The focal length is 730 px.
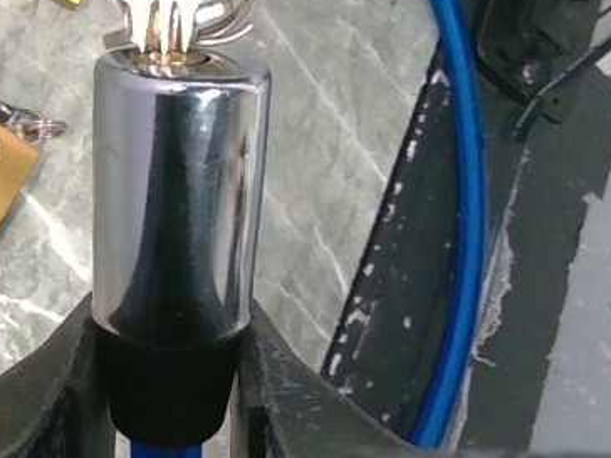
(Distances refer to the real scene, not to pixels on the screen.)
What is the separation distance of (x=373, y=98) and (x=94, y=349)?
0.238 m

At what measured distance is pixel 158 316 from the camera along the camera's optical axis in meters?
0.110

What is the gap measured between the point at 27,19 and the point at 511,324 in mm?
250

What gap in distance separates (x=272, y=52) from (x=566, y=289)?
192 mm

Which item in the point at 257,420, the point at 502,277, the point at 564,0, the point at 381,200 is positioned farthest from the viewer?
the point at 564,0

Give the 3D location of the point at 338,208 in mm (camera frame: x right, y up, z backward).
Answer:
(13, 9, -310)

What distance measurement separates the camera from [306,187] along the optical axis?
30.1cm

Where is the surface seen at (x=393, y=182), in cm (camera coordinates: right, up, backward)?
(3.8, 2.1, -33.0)

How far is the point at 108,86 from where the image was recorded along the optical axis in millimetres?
98

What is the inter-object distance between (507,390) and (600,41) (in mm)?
177

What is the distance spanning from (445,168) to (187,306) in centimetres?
25.2

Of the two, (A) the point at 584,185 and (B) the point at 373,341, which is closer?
(B) the point at 373,341

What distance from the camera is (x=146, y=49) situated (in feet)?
0.331

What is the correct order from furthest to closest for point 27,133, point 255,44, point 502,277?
point 502,277
point 255,44
point 27,133

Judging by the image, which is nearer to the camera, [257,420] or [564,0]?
[257,420]

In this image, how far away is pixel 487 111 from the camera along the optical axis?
36.4cm

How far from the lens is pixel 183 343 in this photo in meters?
0.113

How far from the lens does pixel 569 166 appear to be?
0.389 metres

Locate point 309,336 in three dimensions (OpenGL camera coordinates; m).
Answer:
(0.001, -0.043, -0.295)

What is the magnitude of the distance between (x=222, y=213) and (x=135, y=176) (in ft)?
0.046

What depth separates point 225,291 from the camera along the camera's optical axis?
11.3 centimetres

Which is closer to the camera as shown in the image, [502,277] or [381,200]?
[381,200]

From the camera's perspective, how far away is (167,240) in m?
0.105
